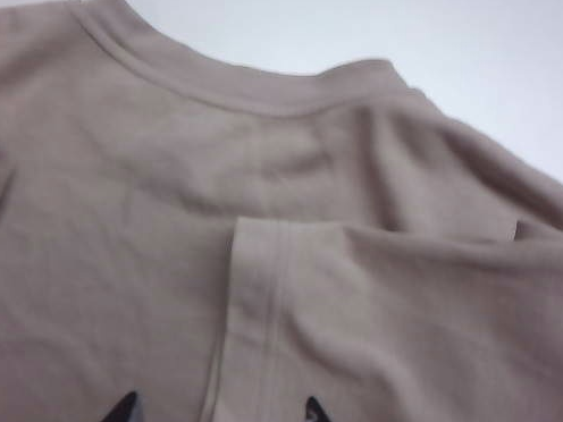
the point at x=271, y=7 observed depth (centimetres)	28.9
range to the point at x=176, y=364 (centimetres)	24.3
distance camera to the point at x=276, y=79 (centimetres)	27.4
the point at x=144, y=348 depth (from camera) (centimetres)	24.6
spatial distance the point at x=170, y=363 to the point at x=271, y=7 (centimetres)	19.7
the point at x=439, y=386 depth (centimetres)	22.2
